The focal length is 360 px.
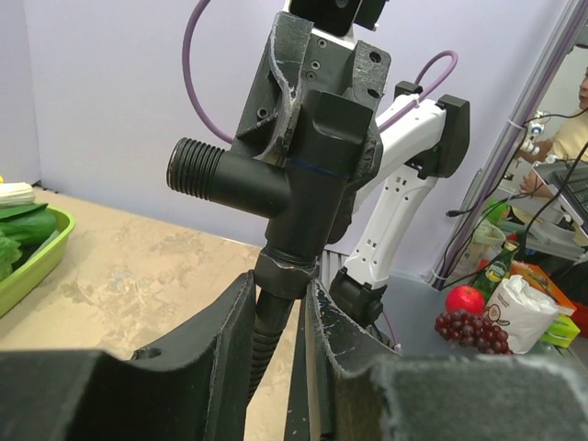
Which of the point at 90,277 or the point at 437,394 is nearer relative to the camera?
the point at 437,394

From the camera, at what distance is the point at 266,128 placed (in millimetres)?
178

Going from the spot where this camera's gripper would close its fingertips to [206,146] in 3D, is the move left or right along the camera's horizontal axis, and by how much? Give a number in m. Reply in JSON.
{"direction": "left", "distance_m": 0.026}

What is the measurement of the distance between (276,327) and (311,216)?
0.048 meters

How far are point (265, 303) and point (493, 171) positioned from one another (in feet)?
2.497

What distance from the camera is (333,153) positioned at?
0.119 metres

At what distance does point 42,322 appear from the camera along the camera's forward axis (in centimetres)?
53.3

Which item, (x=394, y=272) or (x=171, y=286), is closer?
(x=171, y=286)

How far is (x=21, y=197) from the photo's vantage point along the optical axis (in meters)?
0.607

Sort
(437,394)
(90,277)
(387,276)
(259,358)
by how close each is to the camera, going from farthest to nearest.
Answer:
(90,277) → (387,276) → (259,358) → (437,394)

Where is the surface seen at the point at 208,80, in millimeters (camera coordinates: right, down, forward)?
(-195, -305, 759)

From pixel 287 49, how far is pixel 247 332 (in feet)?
0.474

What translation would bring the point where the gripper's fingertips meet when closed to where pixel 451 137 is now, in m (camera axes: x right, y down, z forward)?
(0.199, -0.132, 0.299)

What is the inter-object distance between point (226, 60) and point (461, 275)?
0.739m

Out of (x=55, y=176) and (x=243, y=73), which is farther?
(x=55, y=176)

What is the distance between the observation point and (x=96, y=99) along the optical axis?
2.635ft

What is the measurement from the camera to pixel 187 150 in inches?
5.01

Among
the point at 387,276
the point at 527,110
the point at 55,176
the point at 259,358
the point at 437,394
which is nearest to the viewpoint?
the point at 437,394

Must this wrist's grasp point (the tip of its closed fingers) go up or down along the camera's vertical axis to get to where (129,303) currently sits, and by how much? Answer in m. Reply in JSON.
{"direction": "down", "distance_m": 0.113}

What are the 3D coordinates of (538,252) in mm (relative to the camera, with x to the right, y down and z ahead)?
(864, 104, 1282)

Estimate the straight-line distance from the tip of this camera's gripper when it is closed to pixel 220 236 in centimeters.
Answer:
80.1

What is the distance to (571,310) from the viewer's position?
0.799m

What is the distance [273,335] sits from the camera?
0.142 metres

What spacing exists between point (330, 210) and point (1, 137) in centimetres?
92.3

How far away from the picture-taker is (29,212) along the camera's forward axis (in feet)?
1.950

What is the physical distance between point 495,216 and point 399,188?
58.9 cm

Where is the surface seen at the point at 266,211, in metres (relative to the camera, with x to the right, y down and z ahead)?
(-0.012, -0.004, 0.129)
